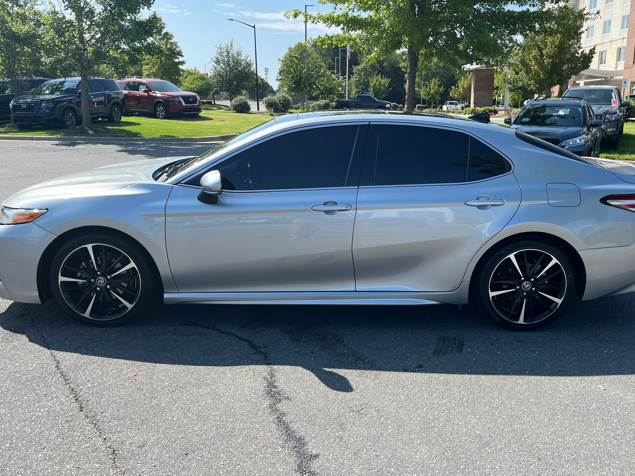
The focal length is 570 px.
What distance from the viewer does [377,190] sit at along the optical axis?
420 cm

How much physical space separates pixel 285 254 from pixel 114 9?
708 inches

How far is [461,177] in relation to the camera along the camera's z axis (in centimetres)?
426

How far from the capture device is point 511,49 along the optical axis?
58.1ft

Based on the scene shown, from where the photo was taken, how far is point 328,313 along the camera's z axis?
477cm

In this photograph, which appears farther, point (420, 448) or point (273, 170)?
point (273, 170)

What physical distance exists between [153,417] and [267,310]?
5.61ft

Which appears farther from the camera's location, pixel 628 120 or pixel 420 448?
pixel 628 120

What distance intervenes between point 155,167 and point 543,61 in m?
34.2

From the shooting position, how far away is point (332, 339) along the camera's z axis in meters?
4.26

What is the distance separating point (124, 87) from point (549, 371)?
29129 millimetres

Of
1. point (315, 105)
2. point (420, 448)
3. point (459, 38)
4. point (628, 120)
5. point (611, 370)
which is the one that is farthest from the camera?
point (315, 105)

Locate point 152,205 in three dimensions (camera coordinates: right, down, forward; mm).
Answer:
(-1218, -244, 4250)

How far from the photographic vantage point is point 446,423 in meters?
3.18

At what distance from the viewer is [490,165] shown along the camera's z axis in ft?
14.1

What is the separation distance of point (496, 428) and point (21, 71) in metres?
24.8

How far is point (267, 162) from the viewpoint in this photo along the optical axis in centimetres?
431

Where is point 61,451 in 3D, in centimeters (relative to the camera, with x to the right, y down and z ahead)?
(-131, 109, 296)

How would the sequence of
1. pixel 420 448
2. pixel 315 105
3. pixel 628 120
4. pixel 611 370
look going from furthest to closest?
pixel 315 105, pixel 628 120, pixel 611 370, pixel 420 448

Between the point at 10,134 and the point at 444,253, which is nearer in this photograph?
the point at 444,253

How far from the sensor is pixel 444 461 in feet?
9.37

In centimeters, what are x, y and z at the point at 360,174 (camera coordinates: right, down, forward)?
(32, -48, 425)

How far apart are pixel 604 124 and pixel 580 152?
5534 millimetres
